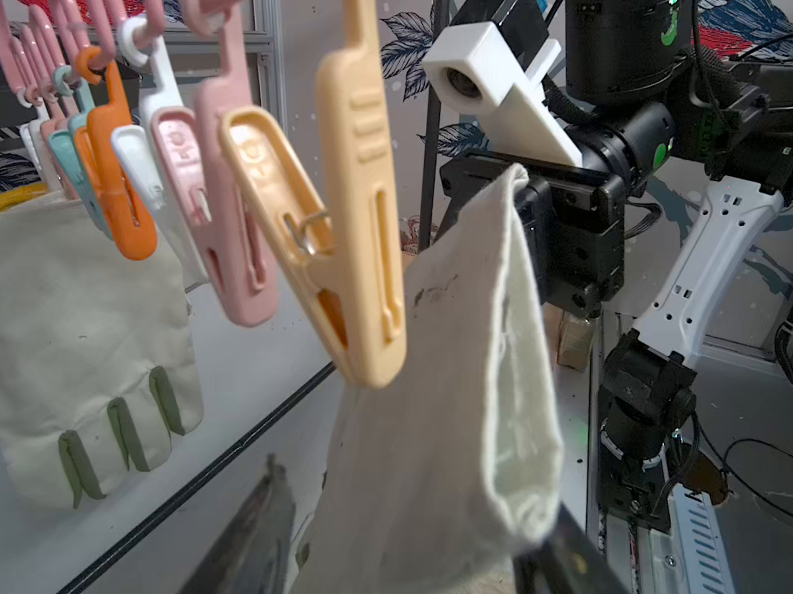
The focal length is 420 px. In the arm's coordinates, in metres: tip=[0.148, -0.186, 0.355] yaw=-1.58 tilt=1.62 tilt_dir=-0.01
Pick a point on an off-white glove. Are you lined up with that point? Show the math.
Off-white glove: pixel (82, 315)
Spot straight below the gripper: (396, 477)
Offset right in the image ≈ -0.216 m
Offset up in the image ≈ 0.184 m
Image right, in the arm's axes = (cos(yaw), sin(yaw)) = (cos(-1.58), sin(-1.58)) = (-0.009, -1.000)
Image up, in the arm's axes = (-sin(yaw), cos(yaw)) = (1.000, -0.009)
Move = offset right · image right + offset up · image up = -0.216 · (-0.009, -1.000) + 0.184 · (1.000, -0.009) = (0.186, 0.214) m
Goal = tip + move = (0.148, -0.186) + (0.186, 0.214) = (0.334, 0.028) m
Length of the move = √(0.186² + 0.214²) = 0.284 m
Lined up (within 0.02 m)? 0.284 ≥ 0.02, so no
